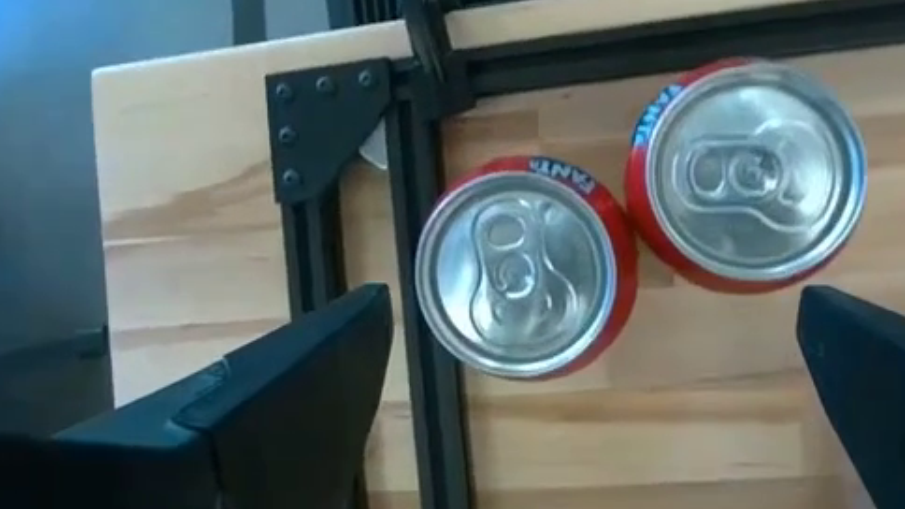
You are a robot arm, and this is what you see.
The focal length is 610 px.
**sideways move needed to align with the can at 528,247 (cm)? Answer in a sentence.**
Centering the tool tip on the can at 528,247 calls for a sideways translation of 1.4 centimeters left.

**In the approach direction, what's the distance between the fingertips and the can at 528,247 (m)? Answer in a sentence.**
Along where the gripper points, the separation between its tips and the can at 528,247 is 0.049 meters.

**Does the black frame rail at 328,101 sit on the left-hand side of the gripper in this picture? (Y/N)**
Y.

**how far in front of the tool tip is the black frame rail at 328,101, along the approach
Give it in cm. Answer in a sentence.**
For the fingertips to be even with the black frame rail at 328,101, the arm must advance 17.5 centimeters.

